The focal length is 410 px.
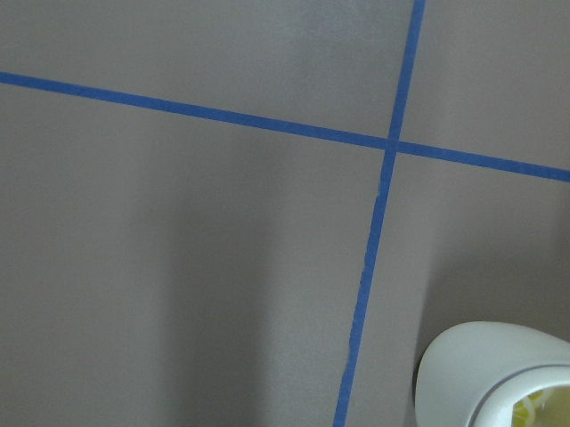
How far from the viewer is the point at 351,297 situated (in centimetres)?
36.4

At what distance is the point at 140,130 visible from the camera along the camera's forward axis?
1.220 feet

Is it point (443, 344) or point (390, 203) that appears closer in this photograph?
point (443, 344)

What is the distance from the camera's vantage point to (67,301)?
1.227 ft

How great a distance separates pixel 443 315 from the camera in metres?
0.36

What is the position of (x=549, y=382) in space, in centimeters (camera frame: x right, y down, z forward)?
(14.2, 9.2, 22.1)

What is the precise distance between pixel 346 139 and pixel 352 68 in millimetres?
63

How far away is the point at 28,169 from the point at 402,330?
367 mm

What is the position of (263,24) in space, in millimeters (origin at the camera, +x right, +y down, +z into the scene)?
(-20, -168, 368)

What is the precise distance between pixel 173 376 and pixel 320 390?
5.20 inches

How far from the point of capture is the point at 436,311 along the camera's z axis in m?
0.36

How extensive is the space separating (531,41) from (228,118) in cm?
27.4

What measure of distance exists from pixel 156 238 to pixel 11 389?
194mm

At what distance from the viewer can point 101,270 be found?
1.223 ft

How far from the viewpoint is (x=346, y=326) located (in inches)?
14.35

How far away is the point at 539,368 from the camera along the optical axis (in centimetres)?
23.2

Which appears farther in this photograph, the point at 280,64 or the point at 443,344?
the point at 280,64

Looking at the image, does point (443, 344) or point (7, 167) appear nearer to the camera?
point (443, 344)

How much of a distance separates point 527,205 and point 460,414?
0.648 feet

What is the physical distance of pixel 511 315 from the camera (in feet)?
1.18

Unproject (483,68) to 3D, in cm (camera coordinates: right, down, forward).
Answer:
(17.2, -12.6, 36.0)
